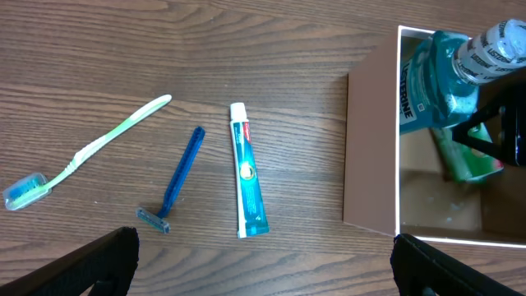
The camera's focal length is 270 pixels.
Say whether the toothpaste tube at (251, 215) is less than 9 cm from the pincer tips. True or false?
False
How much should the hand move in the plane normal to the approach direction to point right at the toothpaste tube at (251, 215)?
1.3 cm to the left, 11.5 cm down
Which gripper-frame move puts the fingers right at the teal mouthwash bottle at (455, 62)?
13.8 cm to the right, 4.4 cm up, 12.7 cm forward
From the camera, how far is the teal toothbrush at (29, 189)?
25.8 cm
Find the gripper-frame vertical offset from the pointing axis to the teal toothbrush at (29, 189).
7.7 cm down
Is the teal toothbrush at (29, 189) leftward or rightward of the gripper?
Left
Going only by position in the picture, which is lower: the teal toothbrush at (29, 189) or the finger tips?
The finger tips
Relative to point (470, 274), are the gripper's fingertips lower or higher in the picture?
Higher
